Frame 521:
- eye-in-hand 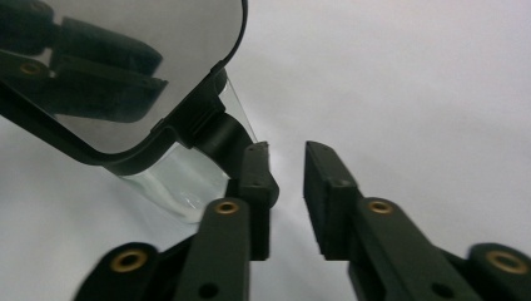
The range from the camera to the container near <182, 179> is 189 millimetres.
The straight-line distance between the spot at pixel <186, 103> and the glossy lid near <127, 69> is 27 millimetres.
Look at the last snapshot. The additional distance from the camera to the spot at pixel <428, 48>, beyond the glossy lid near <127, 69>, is 135 millimetres.
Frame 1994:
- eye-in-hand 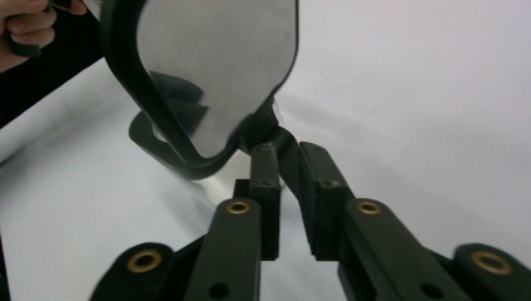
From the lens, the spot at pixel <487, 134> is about 174 millimetres away.
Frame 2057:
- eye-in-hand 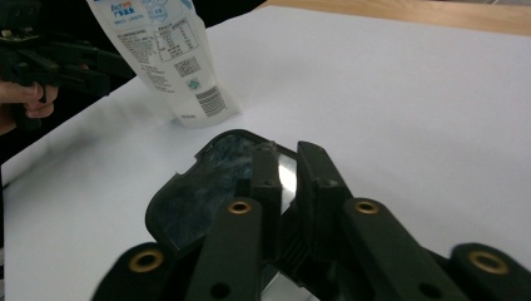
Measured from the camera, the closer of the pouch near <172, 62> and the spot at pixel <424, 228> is the spot at pixel <424, 228>.
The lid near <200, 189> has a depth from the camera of 141 millimetres.
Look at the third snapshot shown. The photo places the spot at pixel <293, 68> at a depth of 338 millimetres.
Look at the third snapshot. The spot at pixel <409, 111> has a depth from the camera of 238 millimetres.
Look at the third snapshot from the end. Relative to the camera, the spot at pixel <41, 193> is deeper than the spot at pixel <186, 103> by 125 millimetres.
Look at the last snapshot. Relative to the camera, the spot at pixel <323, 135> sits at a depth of 250 millimetres.
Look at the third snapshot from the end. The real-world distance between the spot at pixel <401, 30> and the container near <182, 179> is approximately 208 millimetres.
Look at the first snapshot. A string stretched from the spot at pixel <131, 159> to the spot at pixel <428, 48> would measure 214 millimetres.
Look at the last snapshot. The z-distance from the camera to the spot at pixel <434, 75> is 258 millimetres.
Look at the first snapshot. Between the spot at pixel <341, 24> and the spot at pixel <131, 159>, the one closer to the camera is the spot at pixel <131, 159>.
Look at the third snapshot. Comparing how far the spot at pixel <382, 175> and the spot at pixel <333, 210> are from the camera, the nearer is the spot at pixel <333, 210>.
